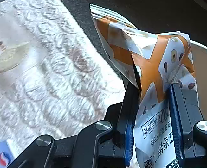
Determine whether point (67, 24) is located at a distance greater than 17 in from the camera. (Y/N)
N
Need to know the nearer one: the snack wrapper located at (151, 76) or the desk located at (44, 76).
The snack wrapper is closer.
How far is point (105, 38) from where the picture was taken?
10.6 cm from the camera.
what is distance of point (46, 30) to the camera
It's about 31.2 cm away.
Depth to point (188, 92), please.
Looks like 10.5 cm.
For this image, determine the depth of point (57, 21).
Its depth is about 32.2 cm.
